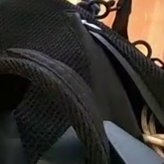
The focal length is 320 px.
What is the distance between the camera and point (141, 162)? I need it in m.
0.074

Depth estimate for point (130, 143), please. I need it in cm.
8.6

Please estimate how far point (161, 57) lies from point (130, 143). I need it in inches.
16.8

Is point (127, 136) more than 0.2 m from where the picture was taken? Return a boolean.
False

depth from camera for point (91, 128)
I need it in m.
0.084

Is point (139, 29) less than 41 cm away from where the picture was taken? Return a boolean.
False

